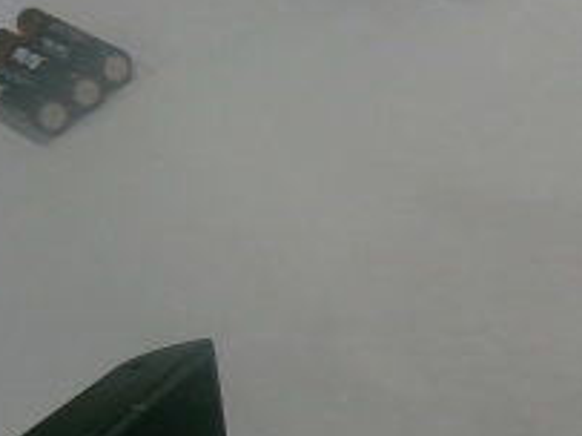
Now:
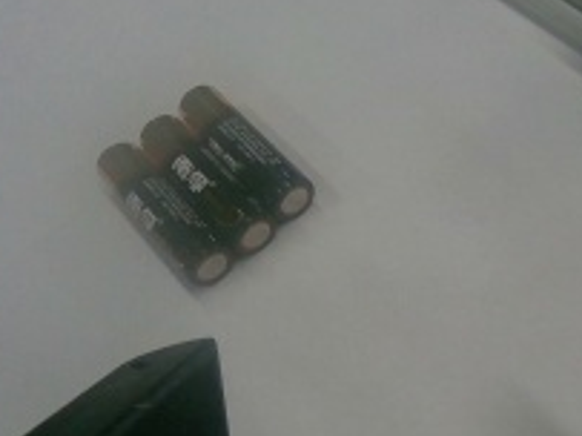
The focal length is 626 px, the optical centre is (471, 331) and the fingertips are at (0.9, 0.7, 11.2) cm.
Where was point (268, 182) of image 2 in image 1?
[90, 54]
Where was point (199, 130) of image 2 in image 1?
[33, 33]
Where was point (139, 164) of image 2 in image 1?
out of view
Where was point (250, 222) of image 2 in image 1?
[78, 78]
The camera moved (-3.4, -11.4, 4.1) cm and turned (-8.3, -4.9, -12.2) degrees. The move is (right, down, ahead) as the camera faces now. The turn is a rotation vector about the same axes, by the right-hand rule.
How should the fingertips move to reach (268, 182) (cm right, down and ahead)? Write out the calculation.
Same point in image 1: (90, 54)
Lens distortion: small
Without the rotation = (90, 54) rotated by (8.3, 4.9, 12.2) degrees = (209, -121)
Disparity in y = -121 - 182 = -303 px
Pixels from centre = -121 - 331 = -452 px
Depth = (focal length * move down - pixels from centre * move ahead) / disparity = (626 * (-11.4) - (-452) * 4.1) / (-303) = (-7136.4 - (-1853.2)) / (-303) = -5283.2 / (-303) = 17.4 cm
Right of the camera = (x - centre x) * depth / focal length = (268 - 471) * 17.4 / 626 = -5.6 cm
Down from the camera = (y - centre y) * depth / focal length = (182 - 331) * 17.4 / 626 = -4.1 cm
Offset = (right, down, depth) - fingertips = (-5.6, -4.1, 17.4) - (0.9, 0.7, 11.2) = (-6.5, -4.8, 6.2) cm
Would the fingertips close on that exact spot? no
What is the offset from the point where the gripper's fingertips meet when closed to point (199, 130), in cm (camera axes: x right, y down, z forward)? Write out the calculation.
Same point in image 1: (33, 33)
Lens distortion: small
Without the rotation = (33, 33) rotated by (8.3, 4.9, 12.2) degrees = (156, -154)
Disparity in y = -154 - 130 = -284 px
Pixels from centre = -154 - 331 = -485 px
Depth = (focal length * move down - pixels from centre * move ahead) / disparity = (626 * (-11.4) - (-485) * 4.1) / (-284) = (-7136.4 - (-1988.5)) / (-284) = -5147.9 / (-284) = 18.1 cm
Right of the camera ~ -8.0 cm
Down from the camera ~ -5.9 cm
Offset = (right, down, depth) - fingertips = (-8.0, -5.9, 18.1) - (0.9, 0.7, 11.2) = (-8.9, -6.6, 6.9) cm
Would the fingertips close on that exact spot? no
